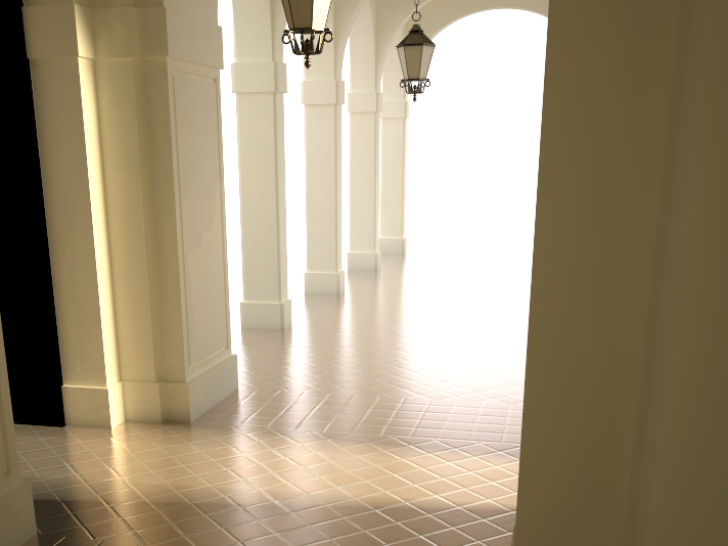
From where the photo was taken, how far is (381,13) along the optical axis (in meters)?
21.3

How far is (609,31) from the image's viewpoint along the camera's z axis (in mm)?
3804

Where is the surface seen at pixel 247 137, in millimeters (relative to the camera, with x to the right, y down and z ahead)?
(-1780, -2015, 14240)

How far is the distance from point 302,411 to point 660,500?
7.00 meters

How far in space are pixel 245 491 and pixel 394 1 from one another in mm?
15922

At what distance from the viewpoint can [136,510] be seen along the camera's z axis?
6.85 m

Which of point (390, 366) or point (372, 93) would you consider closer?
point (390, 366)

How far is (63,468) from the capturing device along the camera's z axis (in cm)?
783

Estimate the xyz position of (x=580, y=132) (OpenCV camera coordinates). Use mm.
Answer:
(872, -551, 3869)

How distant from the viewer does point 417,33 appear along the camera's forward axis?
1178 cm

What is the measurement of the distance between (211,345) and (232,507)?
3314mm

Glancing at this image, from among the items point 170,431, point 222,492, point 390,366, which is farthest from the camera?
point 390,366

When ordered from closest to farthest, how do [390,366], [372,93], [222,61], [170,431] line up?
[170,431]
[222,61]
[390,366]
[372,93]

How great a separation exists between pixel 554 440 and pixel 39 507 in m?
4.65

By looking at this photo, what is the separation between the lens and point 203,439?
8730mm

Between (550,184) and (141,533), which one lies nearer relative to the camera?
(550,184)

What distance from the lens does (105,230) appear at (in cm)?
911

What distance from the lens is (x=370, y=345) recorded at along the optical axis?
1329cm

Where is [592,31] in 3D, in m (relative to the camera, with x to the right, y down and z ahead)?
(0.89, -0.92, 3.82)

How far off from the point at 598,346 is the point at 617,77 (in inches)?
42.4

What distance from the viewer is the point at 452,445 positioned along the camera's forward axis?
28.1ft

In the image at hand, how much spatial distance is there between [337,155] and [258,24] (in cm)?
436

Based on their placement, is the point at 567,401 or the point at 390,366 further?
the point at 390,366
